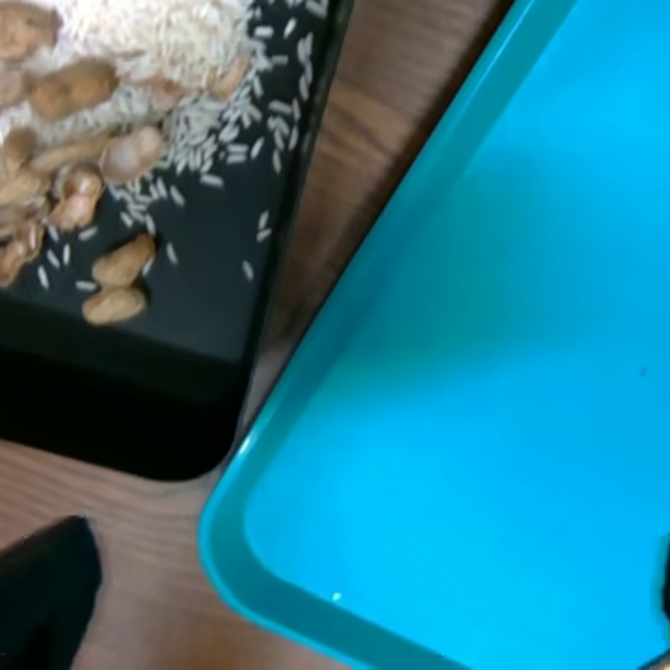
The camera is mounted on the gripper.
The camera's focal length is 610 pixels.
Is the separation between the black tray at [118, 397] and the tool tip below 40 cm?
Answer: Yes.
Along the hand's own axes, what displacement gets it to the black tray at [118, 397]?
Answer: Left 9.9 cm / down 4.8 cm / forward 12.3 cm.
